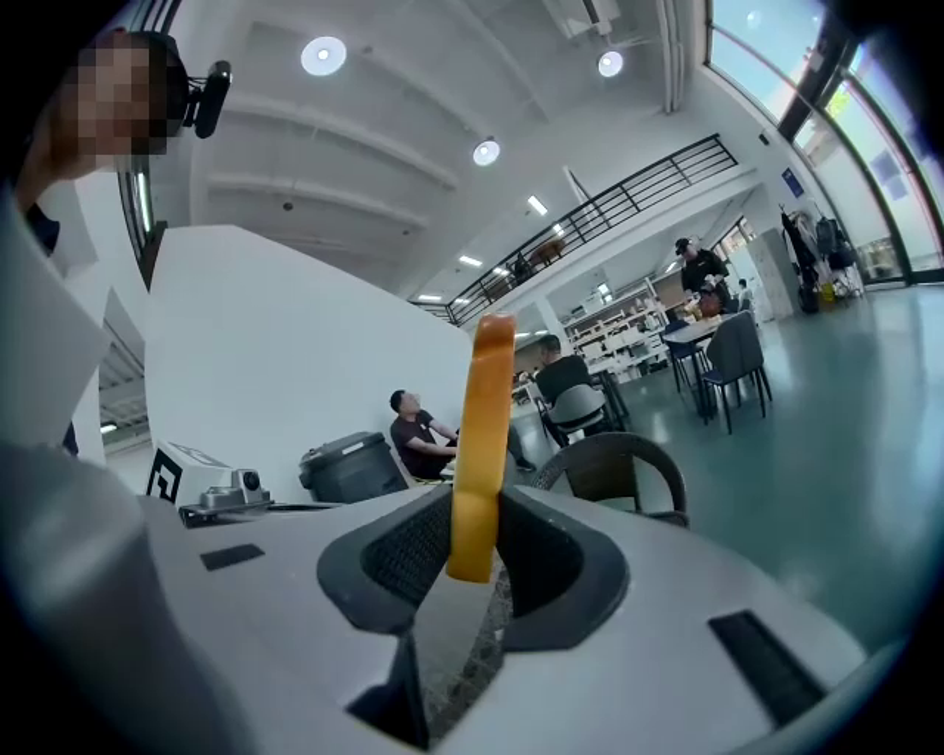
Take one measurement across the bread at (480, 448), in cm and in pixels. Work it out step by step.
Actual size ~ 2.3 cm
Endpoints: (459, 446), (506, 451)
Size in pixels = sqrt((506 - 459)**2 + (451 - 446)**2) = 47 px
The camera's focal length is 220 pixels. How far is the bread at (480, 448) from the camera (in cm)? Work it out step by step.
Depth = focal length * actual size / size in pixels = 220 * 2.3 / 47 = 10.8 cm
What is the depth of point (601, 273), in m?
4.543
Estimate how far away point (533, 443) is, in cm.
328.5
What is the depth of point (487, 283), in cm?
534.0
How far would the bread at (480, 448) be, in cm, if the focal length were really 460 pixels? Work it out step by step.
Depth = focal length * actual size / size in pixels = 460 * 2.3 / 47 = 22.5 cm
